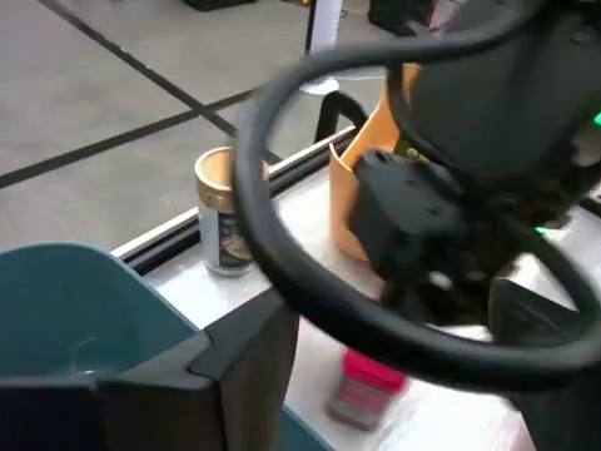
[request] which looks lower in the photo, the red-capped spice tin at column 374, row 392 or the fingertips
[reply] the red-capped spice tin at column 374, row 392
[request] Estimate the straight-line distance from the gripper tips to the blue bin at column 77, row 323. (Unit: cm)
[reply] around 25.6 centimetres
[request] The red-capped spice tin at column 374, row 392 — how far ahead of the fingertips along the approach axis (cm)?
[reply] around 15.1 centimetres
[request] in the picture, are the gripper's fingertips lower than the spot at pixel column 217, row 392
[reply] no
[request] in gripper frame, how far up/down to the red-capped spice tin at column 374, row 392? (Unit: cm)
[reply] down 16.7 centimetres
